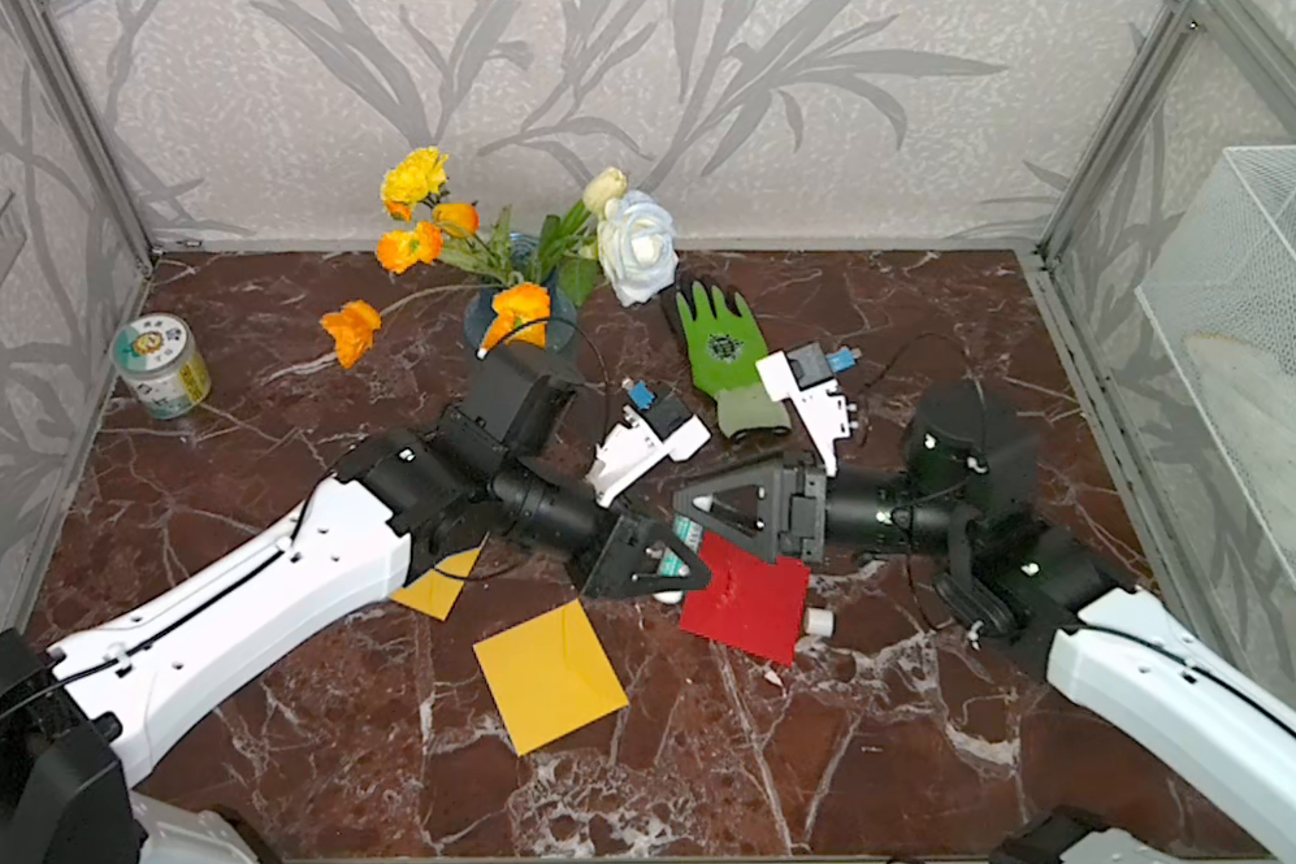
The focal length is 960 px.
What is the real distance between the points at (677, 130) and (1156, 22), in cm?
52.0
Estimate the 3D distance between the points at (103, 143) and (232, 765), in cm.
70.4
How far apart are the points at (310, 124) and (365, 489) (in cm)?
69.4
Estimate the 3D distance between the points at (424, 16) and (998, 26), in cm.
62.5
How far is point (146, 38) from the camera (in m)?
1.039
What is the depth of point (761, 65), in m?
1.082
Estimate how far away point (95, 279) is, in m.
1.175
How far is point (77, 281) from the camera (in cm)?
113.2
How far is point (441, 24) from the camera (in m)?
1.032
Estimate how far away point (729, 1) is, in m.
1.016
